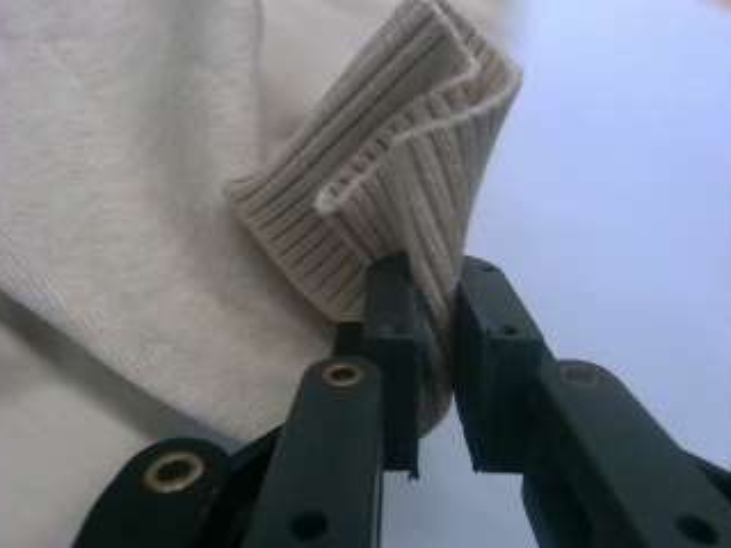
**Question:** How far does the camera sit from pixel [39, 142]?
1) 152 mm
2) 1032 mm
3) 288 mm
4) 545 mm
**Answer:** 1

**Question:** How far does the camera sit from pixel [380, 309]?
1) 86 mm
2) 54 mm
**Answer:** 1

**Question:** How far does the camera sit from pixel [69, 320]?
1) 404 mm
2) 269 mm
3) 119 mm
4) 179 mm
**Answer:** 3

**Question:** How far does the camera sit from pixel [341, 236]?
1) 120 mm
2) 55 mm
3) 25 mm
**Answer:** 1

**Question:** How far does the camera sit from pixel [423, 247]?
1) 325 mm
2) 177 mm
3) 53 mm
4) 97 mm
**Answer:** 4

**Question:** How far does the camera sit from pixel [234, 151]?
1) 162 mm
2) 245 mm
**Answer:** 1

